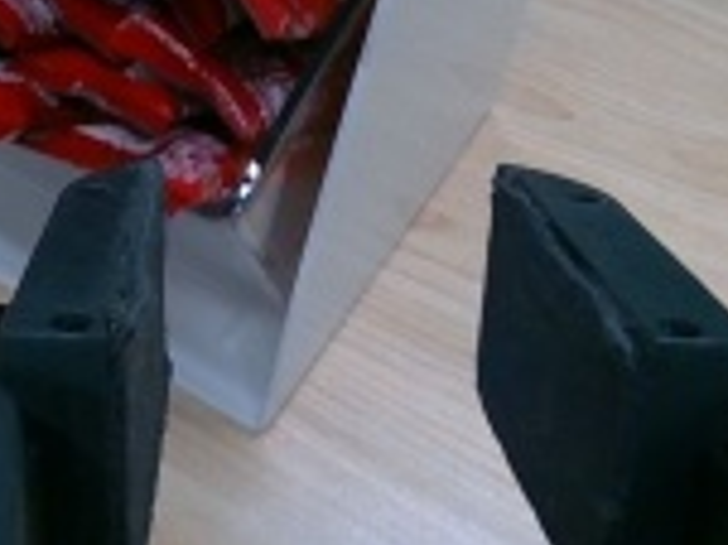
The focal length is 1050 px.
The spot at 402,132 lies at roughly 21.2 centimeters from the camera.
Depth comparison of the spot at 436,113 and the spot at 725,84: the farther is the spot at 725,84.
Relative to the camera, the spot at 445,262 sits at a depth of 25.9 centimeters.
The camera sees the spot at 12,262 at a depth of 23.8 centimeters.
The depth at the spot at 229,528 is 20.7 centimeters.
Looking through the camera, the spot at 349,113 is about 17.3 centimeters away.
